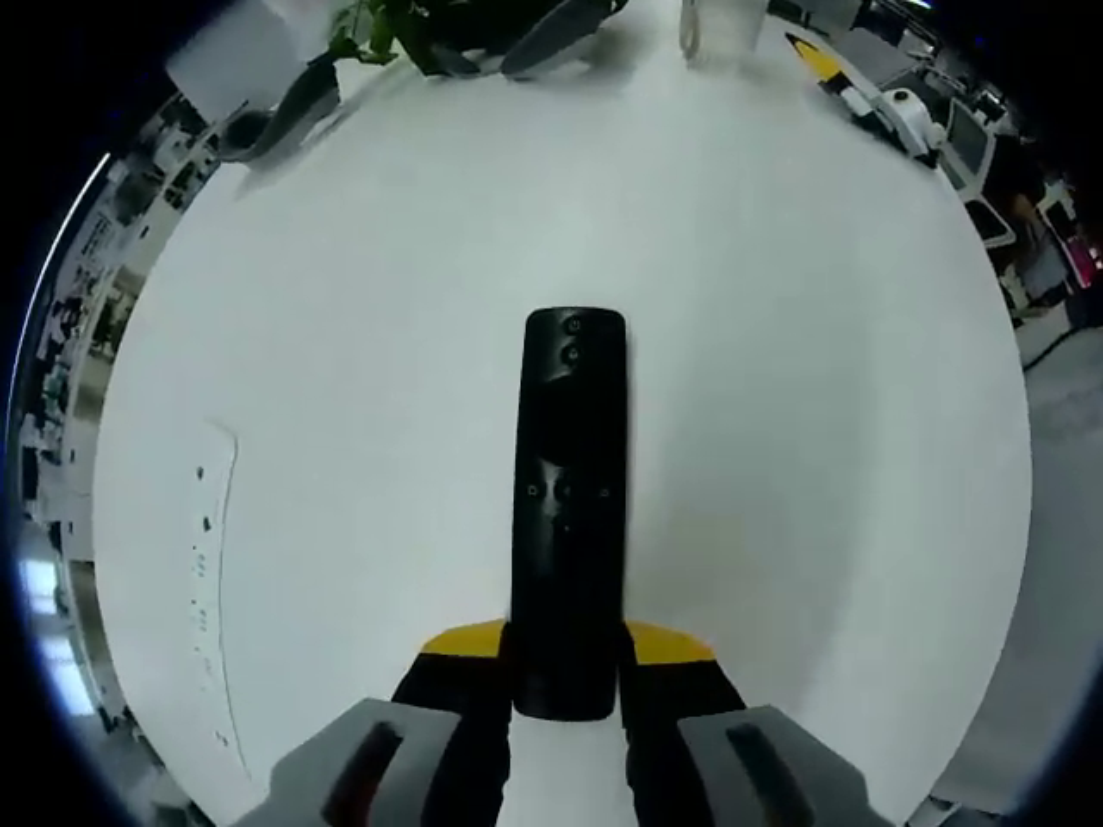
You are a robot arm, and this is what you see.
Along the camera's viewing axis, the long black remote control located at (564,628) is 10.3 cm out.
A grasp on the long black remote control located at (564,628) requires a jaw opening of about 3.5 cm.
